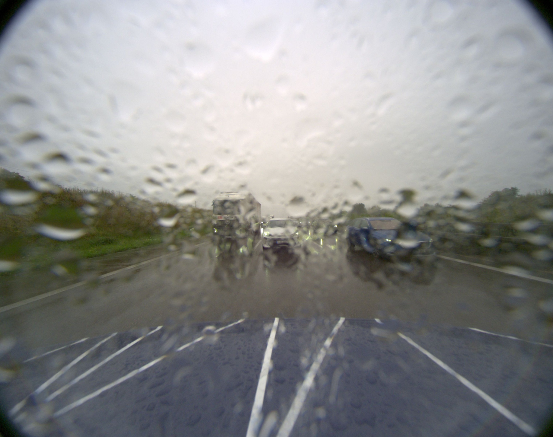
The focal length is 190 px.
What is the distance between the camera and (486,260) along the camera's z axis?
21.7 feet

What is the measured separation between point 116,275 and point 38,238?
8.50 m

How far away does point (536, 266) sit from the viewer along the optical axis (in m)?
5.29

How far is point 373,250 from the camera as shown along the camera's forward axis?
7.06 metres

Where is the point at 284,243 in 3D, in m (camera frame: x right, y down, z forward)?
(0.32, 1.00, 8.66)

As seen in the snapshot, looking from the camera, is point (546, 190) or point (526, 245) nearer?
point (526, 245)

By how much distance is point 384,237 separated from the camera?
6812mm

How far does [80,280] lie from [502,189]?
94.4m

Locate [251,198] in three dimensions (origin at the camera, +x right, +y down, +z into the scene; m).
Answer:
(-2.46, -2.10, 18.23)

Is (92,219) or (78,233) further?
(92,219)

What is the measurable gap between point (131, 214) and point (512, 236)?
86.8ft

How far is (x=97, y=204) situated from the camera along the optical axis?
1638 centimetres

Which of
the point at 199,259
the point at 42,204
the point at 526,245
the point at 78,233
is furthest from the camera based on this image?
the point at 42,204

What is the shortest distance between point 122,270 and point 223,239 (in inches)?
304

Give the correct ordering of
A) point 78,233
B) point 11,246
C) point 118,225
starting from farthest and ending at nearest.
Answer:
point 118,225
point 78,233
point 11,246

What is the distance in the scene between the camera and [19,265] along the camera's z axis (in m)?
7.32

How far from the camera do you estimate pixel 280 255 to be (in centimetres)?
845

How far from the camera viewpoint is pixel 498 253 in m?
6.93

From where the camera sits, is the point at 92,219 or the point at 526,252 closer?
the point at 526,252

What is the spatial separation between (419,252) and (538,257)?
367 cm

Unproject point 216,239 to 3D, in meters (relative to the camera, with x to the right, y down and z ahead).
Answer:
(-4.47, 1.37, 14.21)

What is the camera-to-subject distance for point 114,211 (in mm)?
16569

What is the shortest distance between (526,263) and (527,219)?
210 centimetres
